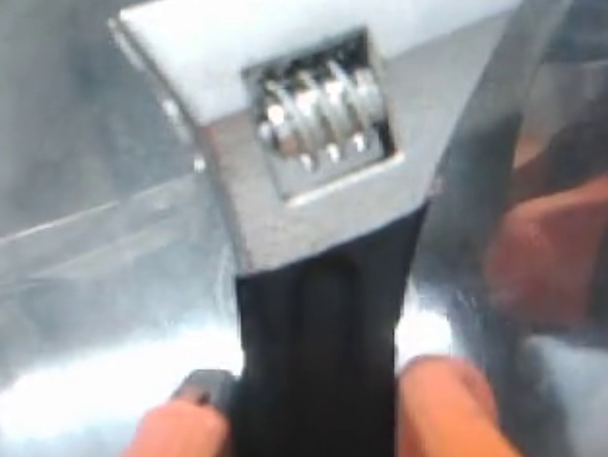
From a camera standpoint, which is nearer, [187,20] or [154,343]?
[187,20]

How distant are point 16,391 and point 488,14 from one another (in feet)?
0.460

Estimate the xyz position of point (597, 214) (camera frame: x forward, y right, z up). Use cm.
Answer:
(15.5, 4.8, 0.2)

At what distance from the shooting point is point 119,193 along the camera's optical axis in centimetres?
18.6

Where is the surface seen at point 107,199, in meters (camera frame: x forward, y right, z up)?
(0.188, -0.038, 0.006)

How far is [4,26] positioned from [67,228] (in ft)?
0.136

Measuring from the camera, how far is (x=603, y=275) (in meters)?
0.156

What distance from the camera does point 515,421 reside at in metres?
0.166

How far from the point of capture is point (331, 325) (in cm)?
11.1

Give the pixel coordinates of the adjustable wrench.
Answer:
(348, 86)

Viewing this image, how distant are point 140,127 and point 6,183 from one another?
0.034 meters

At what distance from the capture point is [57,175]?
7.52 inches

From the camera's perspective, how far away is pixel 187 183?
0.592 feet

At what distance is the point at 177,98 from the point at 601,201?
0.273 feet

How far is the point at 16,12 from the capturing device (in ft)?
0.613

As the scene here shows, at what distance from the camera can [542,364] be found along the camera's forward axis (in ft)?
0.533

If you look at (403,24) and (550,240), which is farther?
(550,240)
